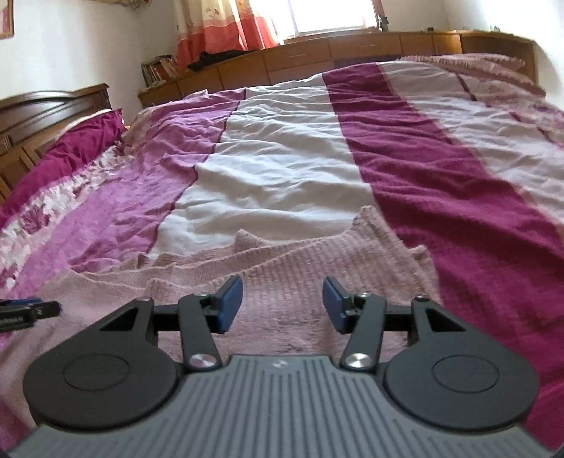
Ranking the surface at (182,75) and the surface at (82,228) by distance from the camera, which comes out farther? -> I'd go with the surface at (182,75).
Tell me how far it is between the surface at (140,170) and the surface at (473,217). [m] -> Around 0.737 m, point to point.
the camera and the surface at (346,229) less than 0.1 m apart? (Y/N) -> N.
please estimate depth for the surface at (140,170)
[m] -> 0.648 m, roughly.
What's the depth to the surface at (230,31)? [m] -> Around 1.860 m.
Can you see whether the surface at (289,38) or the surface at (473,217) is farther from the camera? -> It's the surface at (289,38).
Calculate the distance from the surface at (82,228) to the surface at (230,31). [m] -> Close to 2.205 m.
